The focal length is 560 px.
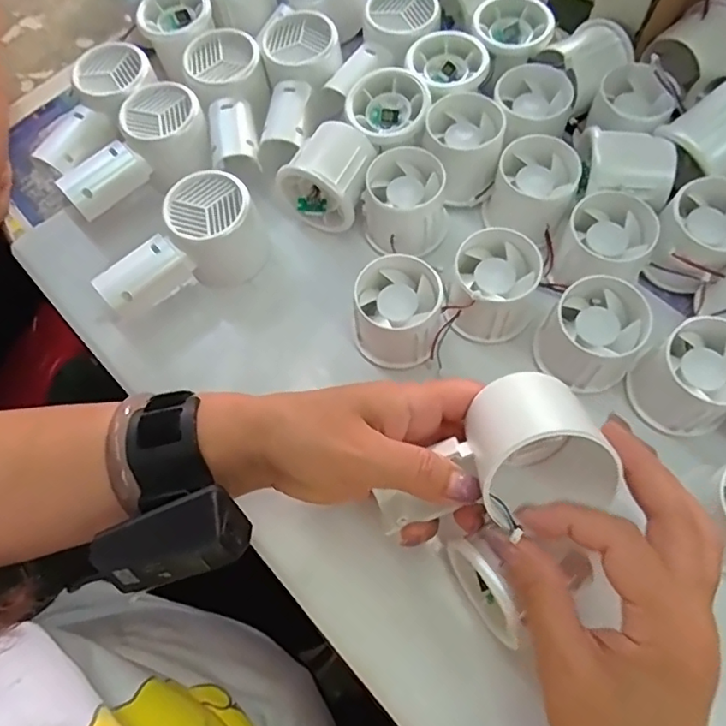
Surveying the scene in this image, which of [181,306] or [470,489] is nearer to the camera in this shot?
[470,489]

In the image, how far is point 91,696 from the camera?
226 millimetres

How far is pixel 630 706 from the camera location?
20.2cm

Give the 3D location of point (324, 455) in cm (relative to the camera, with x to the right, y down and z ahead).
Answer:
(-1.7, 4.0, 24.4)

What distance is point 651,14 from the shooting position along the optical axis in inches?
14.46

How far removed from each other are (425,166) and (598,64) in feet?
0.459

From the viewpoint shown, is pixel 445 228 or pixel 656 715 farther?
pixel 445 228

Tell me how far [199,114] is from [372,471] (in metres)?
0.289

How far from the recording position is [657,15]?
37.0 centimetres

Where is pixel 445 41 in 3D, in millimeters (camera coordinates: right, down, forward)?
(59, -231, 402)

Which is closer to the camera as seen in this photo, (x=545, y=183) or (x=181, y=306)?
(x=545, y=183)

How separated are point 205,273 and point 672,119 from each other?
32.9cm

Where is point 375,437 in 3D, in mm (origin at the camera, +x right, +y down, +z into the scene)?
(5, 33, 248)

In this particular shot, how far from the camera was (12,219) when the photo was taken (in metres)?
0.422

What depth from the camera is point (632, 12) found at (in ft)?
1.232

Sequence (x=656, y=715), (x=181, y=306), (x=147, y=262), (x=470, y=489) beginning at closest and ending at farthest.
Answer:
(x=656, y=715)
(x=470, y=489)
(x=147, y=262)
(x=181, y=306)

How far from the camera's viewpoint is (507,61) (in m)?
0.398

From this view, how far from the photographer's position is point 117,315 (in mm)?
386

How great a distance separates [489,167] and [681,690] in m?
0.301

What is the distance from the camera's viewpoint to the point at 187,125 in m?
0.384

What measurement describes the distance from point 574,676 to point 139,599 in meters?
0.342

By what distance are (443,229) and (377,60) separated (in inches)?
5.32

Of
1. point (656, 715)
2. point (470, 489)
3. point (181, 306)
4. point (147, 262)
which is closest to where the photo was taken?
point (656, 715)
